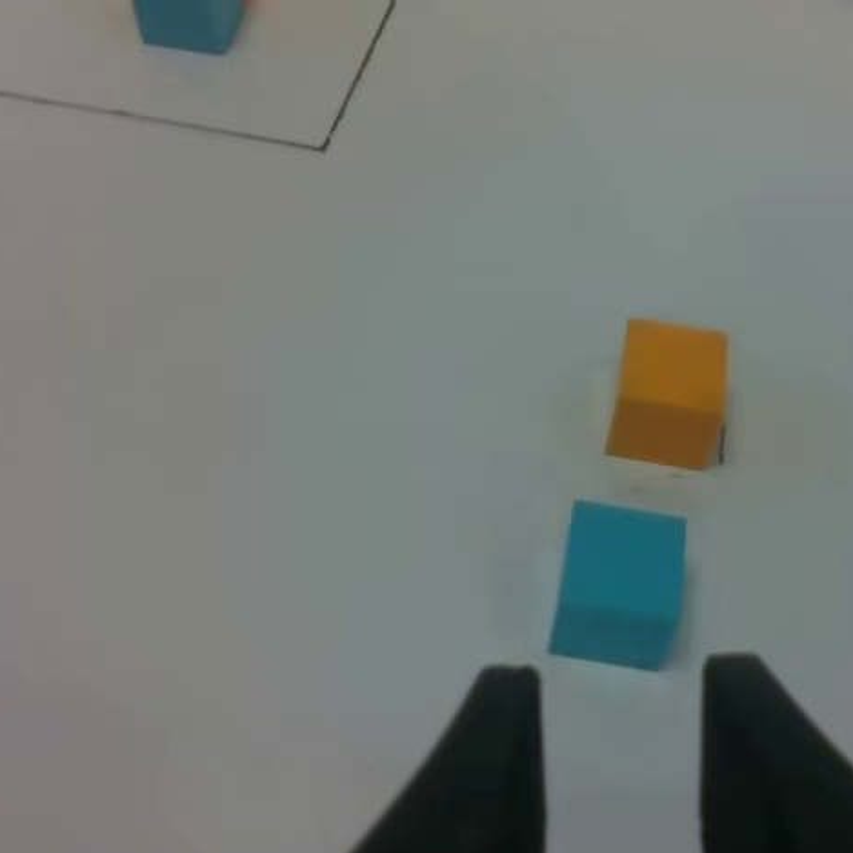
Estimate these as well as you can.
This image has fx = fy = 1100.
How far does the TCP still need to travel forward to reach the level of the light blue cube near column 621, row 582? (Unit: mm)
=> 215 mm
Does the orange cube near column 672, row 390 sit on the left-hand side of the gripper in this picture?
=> no
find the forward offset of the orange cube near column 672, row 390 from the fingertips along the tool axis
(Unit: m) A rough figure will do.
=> 0.29 m
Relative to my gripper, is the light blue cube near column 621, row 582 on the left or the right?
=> right
